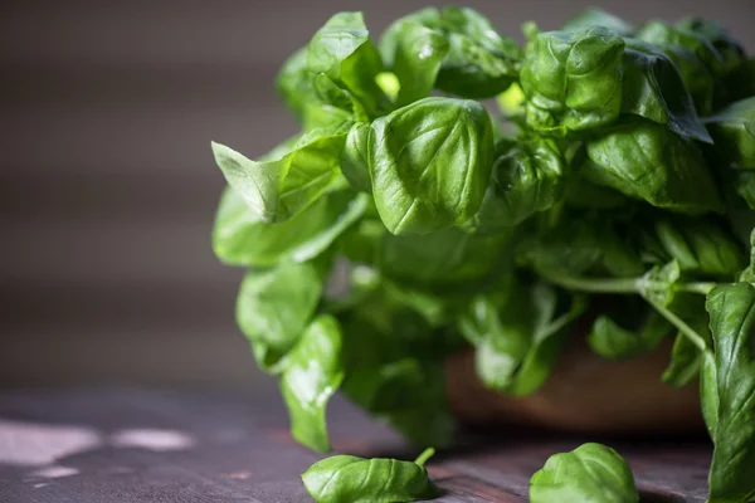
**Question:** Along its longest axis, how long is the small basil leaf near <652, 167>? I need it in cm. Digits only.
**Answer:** 5.1

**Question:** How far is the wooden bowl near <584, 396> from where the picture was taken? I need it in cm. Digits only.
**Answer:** 55.5

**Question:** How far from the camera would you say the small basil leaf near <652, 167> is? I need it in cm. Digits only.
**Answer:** 44.9

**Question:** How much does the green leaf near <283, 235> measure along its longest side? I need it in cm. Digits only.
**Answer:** 6.3

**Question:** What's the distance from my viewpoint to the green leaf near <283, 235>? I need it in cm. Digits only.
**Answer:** 52.2

